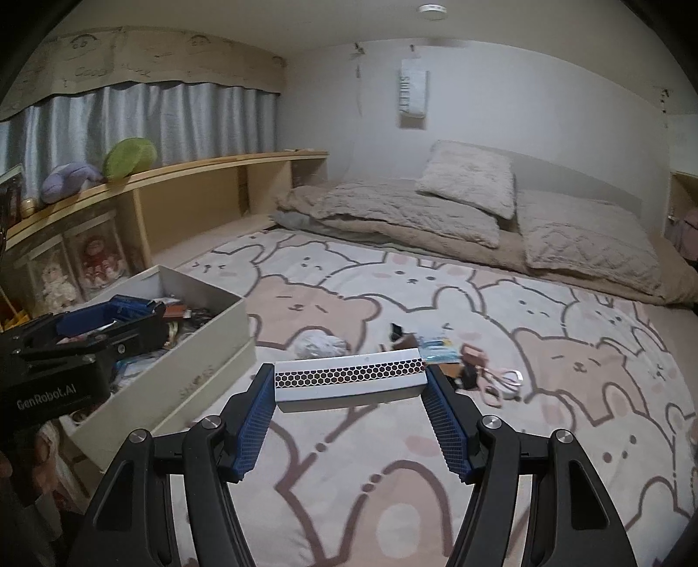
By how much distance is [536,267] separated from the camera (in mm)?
715

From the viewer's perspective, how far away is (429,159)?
0.992 m

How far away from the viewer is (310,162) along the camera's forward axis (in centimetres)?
129.6

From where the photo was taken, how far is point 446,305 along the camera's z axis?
570mm

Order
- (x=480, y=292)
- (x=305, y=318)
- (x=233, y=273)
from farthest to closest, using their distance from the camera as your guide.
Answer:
(x=233, y=273)
(x=480, y=292)
(x=305, y=318)

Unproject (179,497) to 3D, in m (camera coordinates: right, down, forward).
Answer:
(-0.189, 0.218, 0.190)

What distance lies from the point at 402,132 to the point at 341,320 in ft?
3.371

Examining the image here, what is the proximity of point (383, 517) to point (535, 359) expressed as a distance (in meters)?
0.383

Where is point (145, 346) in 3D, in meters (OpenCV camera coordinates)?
(-0.115, 0.025, 0.116)

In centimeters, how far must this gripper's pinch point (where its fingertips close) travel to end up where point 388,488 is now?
19.9

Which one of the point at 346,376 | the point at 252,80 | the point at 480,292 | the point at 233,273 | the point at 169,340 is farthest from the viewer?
the point at 252,80

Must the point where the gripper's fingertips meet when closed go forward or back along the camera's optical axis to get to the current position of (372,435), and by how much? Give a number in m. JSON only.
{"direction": "forward", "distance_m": 0.172}

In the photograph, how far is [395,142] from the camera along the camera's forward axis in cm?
112.0

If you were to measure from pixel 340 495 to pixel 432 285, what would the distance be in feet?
1.764

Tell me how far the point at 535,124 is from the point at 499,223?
561 millimetres

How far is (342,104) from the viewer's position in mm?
1107

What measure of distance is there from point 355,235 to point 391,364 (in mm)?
840

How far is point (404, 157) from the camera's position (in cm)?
114.1

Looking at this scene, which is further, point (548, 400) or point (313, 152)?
point (313, 152)

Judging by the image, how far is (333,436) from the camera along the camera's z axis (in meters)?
0.300

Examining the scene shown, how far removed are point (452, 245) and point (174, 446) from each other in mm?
874

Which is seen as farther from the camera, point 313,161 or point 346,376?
point 313,161

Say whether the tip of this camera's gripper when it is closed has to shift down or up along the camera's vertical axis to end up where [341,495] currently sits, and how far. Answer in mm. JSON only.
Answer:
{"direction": "down", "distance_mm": 168}

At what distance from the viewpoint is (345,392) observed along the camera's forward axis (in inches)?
4.00

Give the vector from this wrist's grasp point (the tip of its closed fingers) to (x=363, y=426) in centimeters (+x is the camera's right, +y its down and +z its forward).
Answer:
(1.4, 12.3, 18.6)

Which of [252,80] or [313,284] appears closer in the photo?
[313,284]

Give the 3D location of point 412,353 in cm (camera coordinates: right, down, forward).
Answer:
(2.6, 2.3, 11.4)
